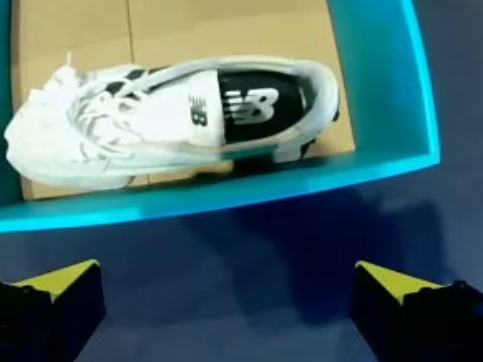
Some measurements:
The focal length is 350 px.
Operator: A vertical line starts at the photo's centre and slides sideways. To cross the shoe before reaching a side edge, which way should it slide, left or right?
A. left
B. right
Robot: A. left
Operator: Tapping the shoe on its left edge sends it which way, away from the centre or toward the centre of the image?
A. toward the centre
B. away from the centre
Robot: A. toward the centre
